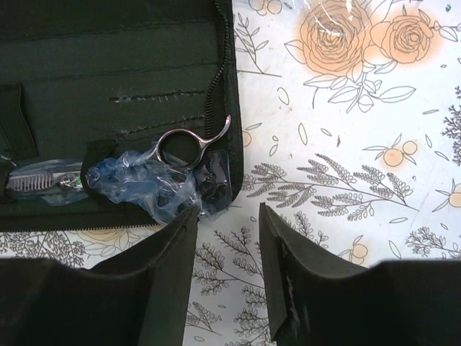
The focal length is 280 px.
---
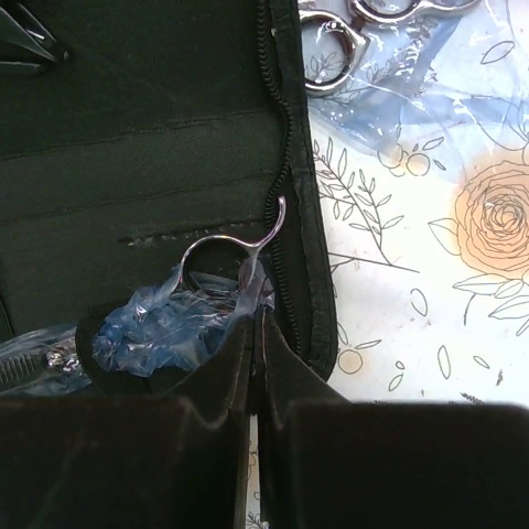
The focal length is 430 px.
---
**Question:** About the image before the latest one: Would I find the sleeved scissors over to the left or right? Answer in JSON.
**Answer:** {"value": "left"}

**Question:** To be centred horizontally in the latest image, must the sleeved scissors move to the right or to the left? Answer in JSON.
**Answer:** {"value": "left"}

